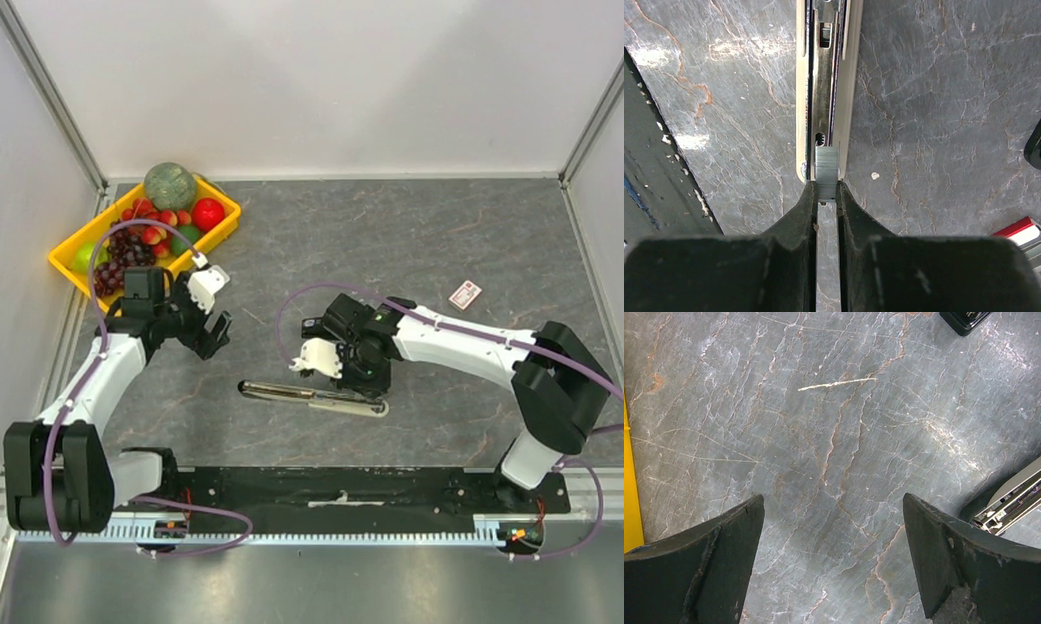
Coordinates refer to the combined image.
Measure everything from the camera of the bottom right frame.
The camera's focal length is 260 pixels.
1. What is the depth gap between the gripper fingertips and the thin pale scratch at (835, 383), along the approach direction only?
12.1 cm.
